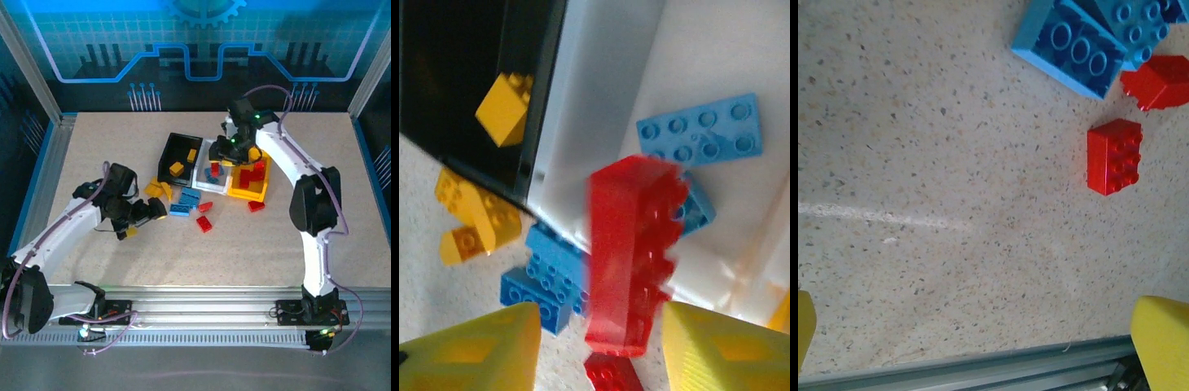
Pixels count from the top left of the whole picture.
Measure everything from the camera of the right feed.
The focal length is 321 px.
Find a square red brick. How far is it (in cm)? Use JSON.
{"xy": [1114, 157], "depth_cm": 22.3}
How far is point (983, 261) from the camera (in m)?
0.238
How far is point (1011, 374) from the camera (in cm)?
32.1
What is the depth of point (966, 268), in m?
0.233
